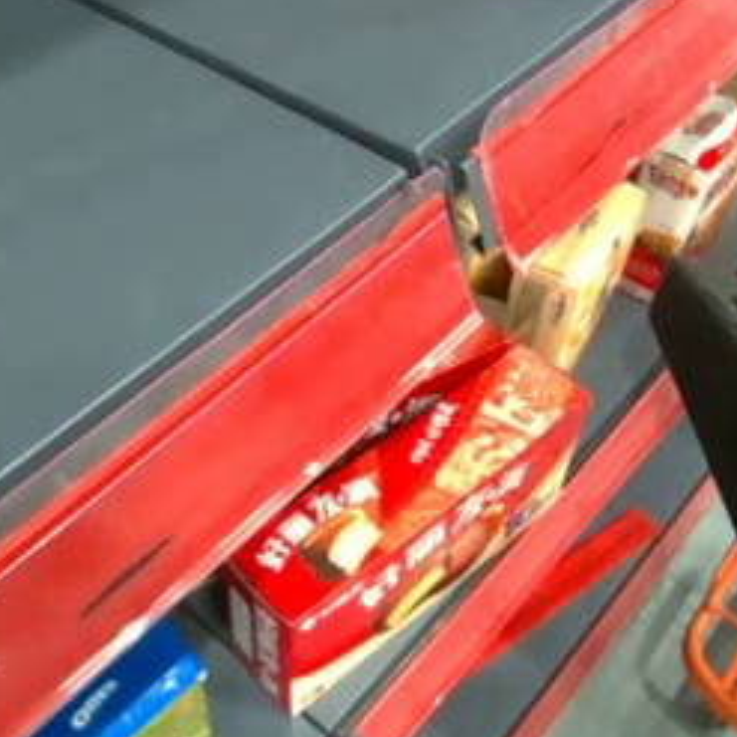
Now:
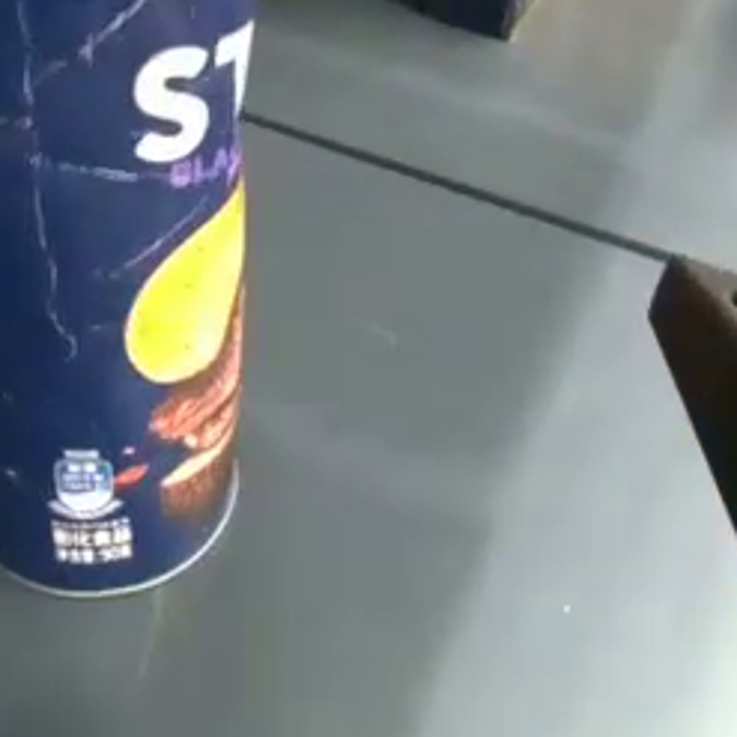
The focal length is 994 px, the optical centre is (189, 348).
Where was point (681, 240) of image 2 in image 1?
[185, 24]
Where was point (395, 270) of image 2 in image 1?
out of view
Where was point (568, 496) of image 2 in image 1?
out of view
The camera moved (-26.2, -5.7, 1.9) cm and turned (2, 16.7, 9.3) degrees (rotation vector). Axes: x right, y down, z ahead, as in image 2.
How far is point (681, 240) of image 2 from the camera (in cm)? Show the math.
Same point in image 1: (185, 24)
Lens distortion: small
Corrected for the turn = (185, 24) rotated by (-2, -16.7, -9.3) degrees = (-164, 75)
Disparity in x = -164 - 681 = -845 px
Pixels from centre = -164 - 189 = -353 px
Depth = (focal length * move right - pixels from centre * move ahead) / disparity = (994 * (-26.2) - (-353) * 1.9) / (-845) = (-26042.8 - (-670.7)) / (-845) = -25372.1 / (-845) = 30.0 cm
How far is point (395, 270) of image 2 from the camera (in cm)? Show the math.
Same point in image 1: out of view, so can't triangulate
Estimated depth: about 28.4 cm
